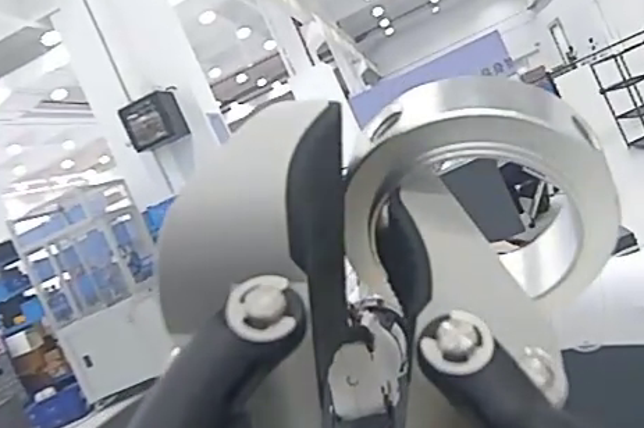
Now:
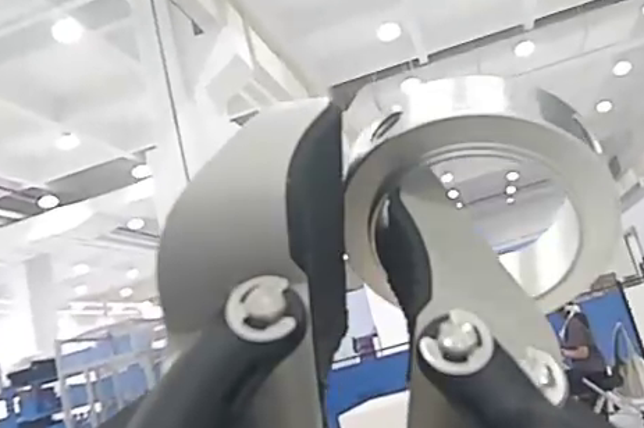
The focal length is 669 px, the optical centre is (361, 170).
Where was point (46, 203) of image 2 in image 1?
out of view
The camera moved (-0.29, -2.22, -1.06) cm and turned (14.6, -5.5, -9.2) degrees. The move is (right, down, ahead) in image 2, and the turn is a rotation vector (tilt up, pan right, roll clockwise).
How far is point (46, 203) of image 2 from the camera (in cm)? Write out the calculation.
In image 1: out of view, so can't triangulate
Estimated depth: about 727.0 cm
